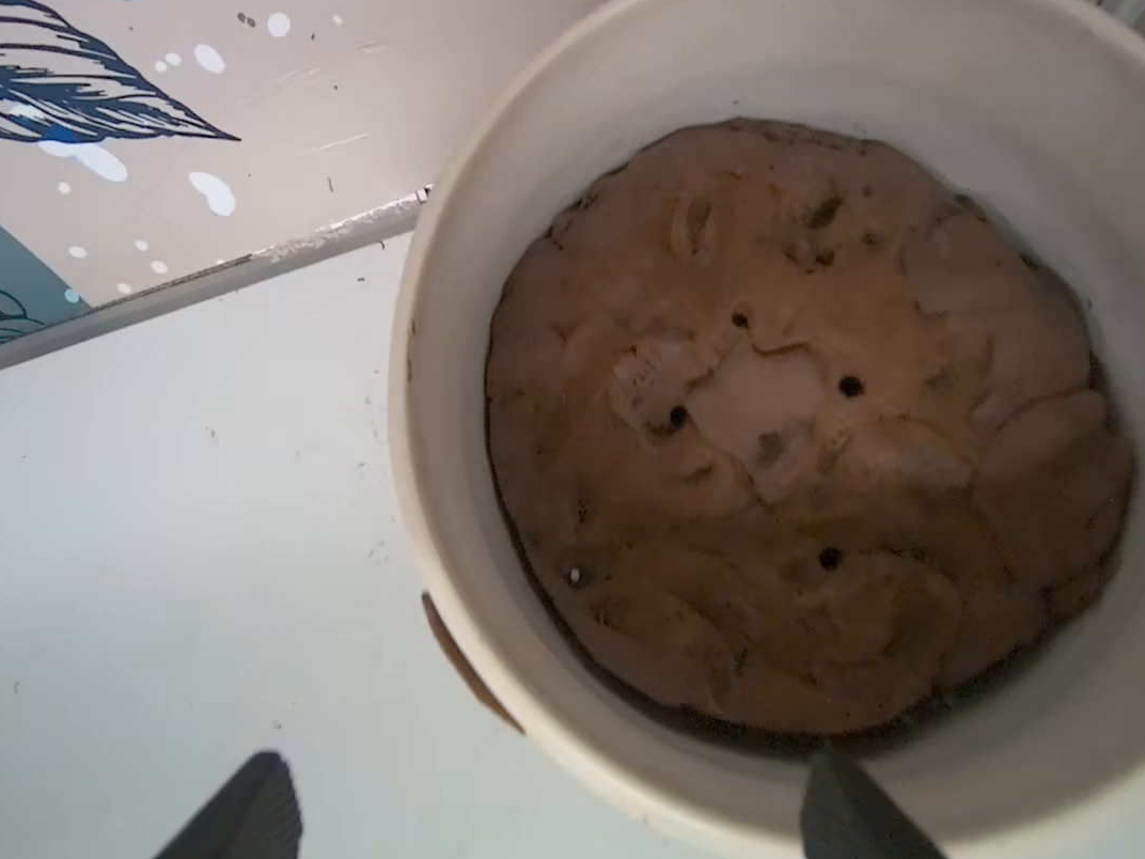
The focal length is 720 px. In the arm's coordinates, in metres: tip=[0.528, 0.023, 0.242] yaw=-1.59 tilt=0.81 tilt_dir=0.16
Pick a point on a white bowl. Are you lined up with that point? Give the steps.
White bowl: pixel (916, 46)
Going straight down, the gripper lands at: (601, 737)
Offset right in the picture: about 0.089 m
Offset up in the picture: about 0.166 m
Picture right, in the arm's axes = (cos(yaw), sin(yaw)) = (cos(-1.59), sin(-1.59)) = (-0.019, -1.000)
Picture up, in the arm's axes = (-sin(yaw), cos(yaw)) = (1.000, -0.019)
Move = offset right * picture right + offset up * picture up = 0.089 * (-0.019, -1.000) + 0.166 * (1.000, -0.019) = (0.164, -0.092) m
New position = tip + move = (0.528, 0.023) + (0.164, -0.092) = (0.692, -0.069) m
Length of the move = sqrt(0.164^2 + (-0.092)^2) = 0.188 m
Lined up (within 0.02 m)? 0.188 >= 0.02, so no
